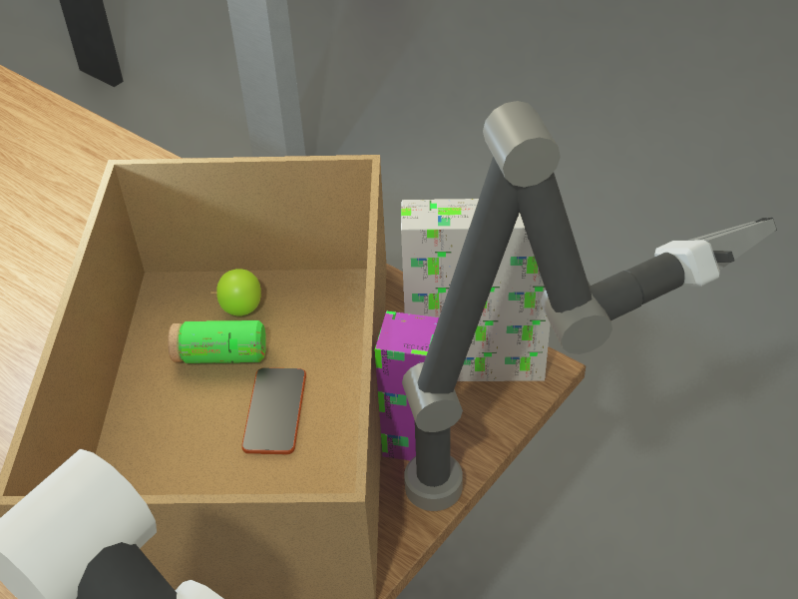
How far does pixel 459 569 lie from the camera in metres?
1.985

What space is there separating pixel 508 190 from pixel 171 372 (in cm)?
70.5

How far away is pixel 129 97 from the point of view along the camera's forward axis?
3.157 meters

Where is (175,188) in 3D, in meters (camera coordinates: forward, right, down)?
(1.560, -0.334, -0.166)

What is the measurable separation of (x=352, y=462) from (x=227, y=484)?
0.167 metres

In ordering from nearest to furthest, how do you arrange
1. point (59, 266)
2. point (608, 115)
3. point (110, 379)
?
point (110, 379), point (59, 266), point (608, 115)

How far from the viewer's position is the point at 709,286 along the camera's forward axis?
250.1cm

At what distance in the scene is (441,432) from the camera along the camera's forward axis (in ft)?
4.127

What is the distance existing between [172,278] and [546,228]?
0.815 metres

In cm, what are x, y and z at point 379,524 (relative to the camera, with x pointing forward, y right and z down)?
(133.6, -2.5, 28.7)

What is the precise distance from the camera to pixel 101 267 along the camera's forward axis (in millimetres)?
1465

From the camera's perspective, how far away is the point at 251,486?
138.1 centimetres

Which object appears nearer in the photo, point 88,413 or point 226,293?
point 88,413

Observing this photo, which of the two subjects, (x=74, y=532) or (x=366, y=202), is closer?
(x=74, y=532)

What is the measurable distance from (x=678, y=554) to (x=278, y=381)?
0.935 metres

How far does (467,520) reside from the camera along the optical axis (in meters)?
2.061

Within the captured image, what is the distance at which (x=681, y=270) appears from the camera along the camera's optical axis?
1128 mm

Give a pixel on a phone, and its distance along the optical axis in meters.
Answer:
[274,411], 1.459 meters
